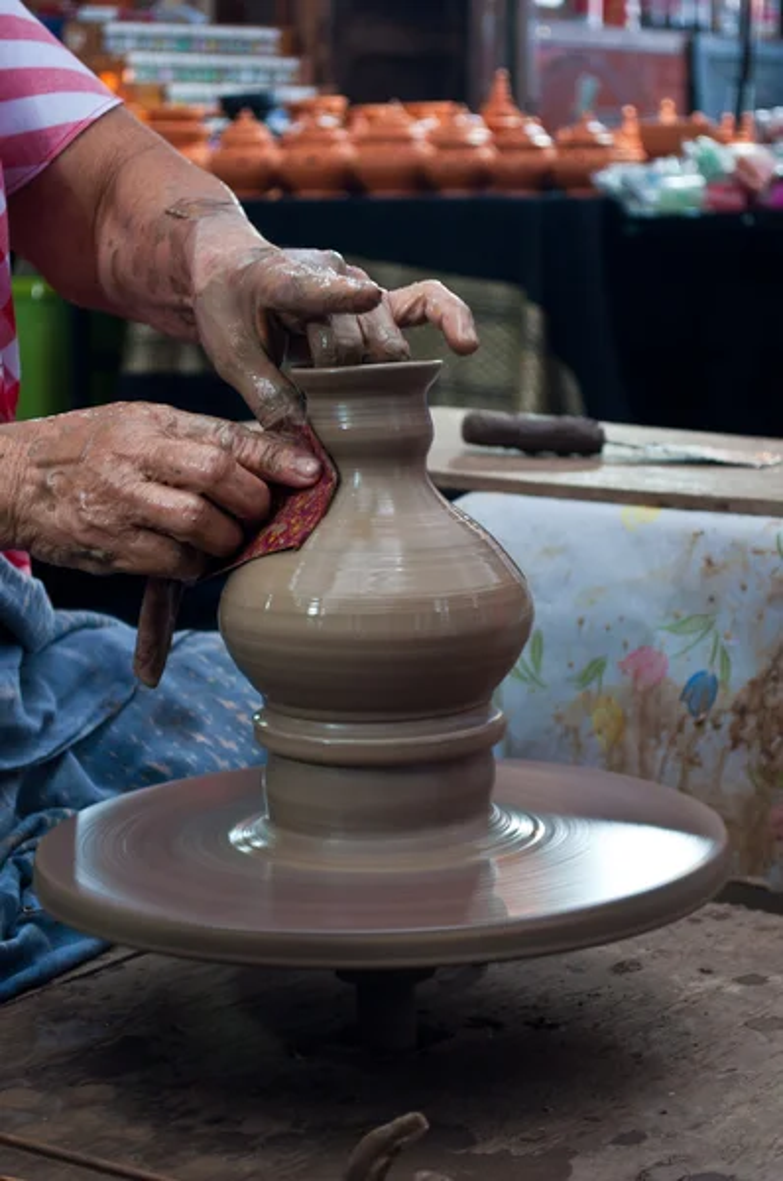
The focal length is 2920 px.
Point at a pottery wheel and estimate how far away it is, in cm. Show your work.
Location: (384, 886)
Endpoints: (36, 880), (726, 857)
Size in pixels = sqrt((726 - 36)^2 + (880 - 857)^2) = 690 px
Physical size ≈ 34.9 cm
Distance = focal length * physical size / size in pixels = 2920 * 34.9 / 690 = 147.7 cm
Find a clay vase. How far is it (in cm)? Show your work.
Location: (378, 630)
Endpoints: (378, 367), (378, 835)
Size in pixels = 835 - 367 = 468 px
Physical size ≈ 24.2 cm
Distance = focal length * physical size / size in pixels = 2920 * 24.2 / 468 = 151.0 cm
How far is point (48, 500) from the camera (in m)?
1.606
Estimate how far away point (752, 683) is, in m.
2.006
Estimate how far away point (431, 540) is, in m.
1.515
